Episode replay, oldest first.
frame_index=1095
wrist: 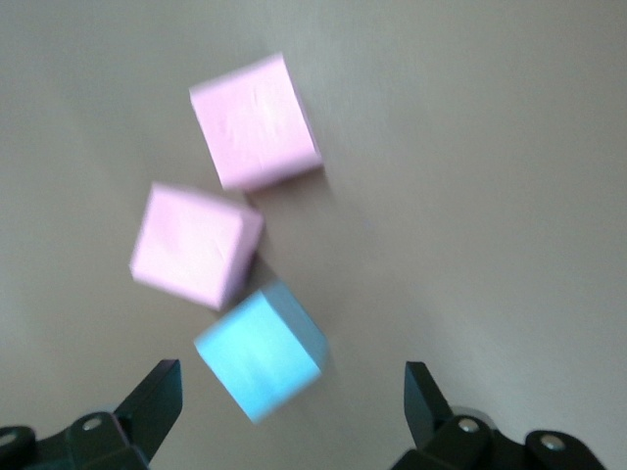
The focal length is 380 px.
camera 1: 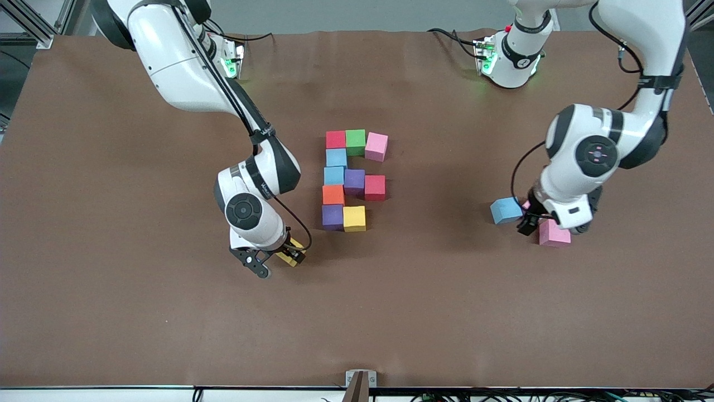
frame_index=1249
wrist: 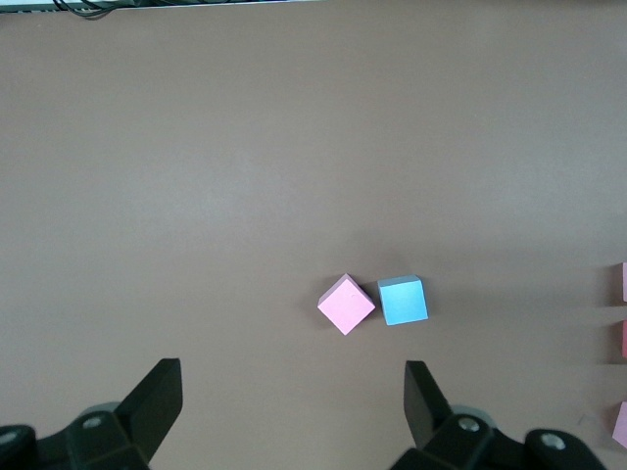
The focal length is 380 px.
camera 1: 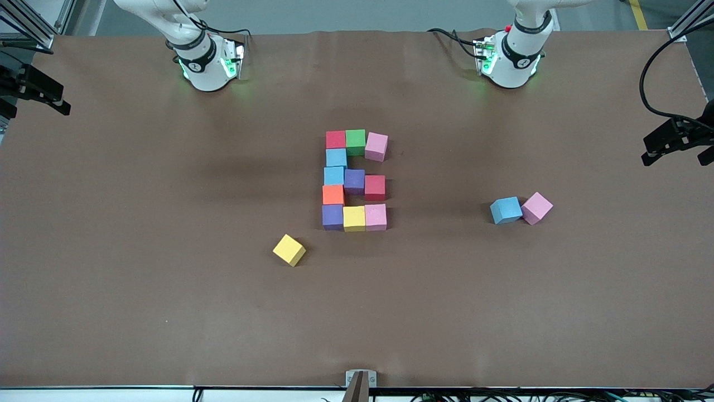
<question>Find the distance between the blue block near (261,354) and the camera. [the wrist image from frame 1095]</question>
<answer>It's about 0.245 meters away.</answer>
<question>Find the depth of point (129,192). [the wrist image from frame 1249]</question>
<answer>The camera is 0.636 meters from point (129,192).</answer>
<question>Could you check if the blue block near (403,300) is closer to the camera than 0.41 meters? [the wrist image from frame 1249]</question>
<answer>no</answer>
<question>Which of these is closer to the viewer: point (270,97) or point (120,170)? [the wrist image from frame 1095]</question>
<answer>Point (270,97) sits closer.</answer>
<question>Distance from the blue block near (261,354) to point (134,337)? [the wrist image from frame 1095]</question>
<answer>They're about 0.136 meters apart.</answer>
